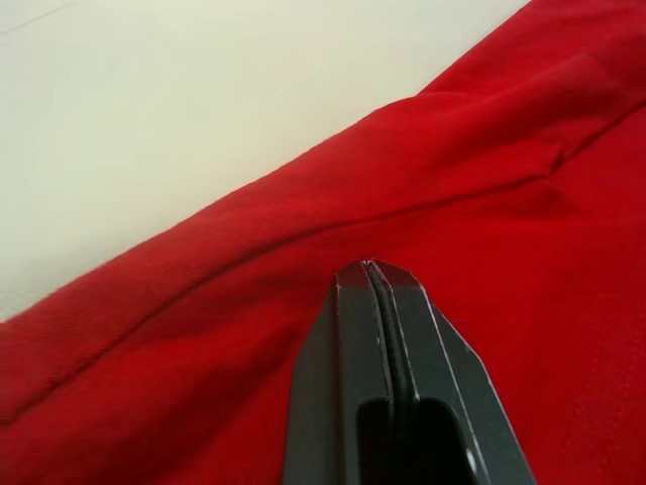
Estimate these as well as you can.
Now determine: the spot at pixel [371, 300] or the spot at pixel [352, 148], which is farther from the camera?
spot at pixel [352, 148]
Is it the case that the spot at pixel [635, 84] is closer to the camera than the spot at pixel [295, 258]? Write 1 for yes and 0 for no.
0
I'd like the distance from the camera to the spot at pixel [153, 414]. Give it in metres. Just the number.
0.072
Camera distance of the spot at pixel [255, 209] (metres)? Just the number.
0.096
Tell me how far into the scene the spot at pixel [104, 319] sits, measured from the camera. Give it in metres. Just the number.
0.079
